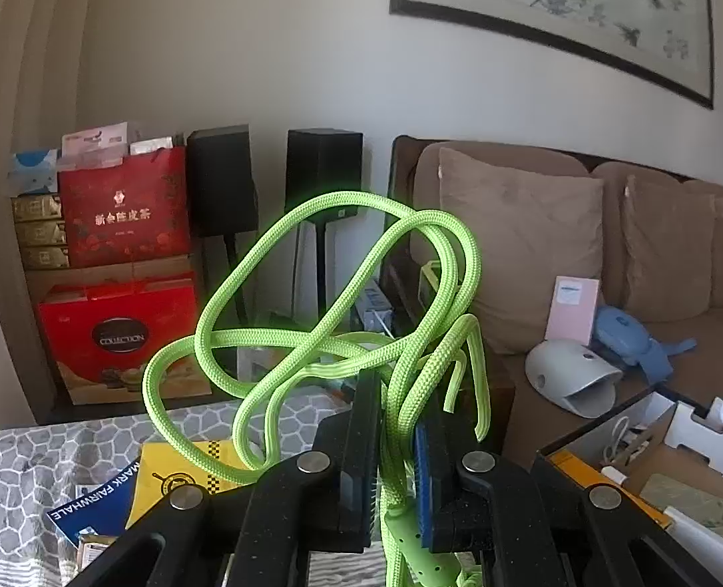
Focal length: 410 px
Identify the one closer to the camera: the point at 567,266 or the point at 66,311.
The point at 66,311.
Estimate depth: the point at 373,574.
0.282 m.
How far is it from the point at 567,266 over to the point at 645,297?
0.408 m.
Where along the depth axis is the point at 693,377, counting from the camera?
0.813 m.
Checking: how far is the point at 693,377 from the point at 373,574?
1.017 m.
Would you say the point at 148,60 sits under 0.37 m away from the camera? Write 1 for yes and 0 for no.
0
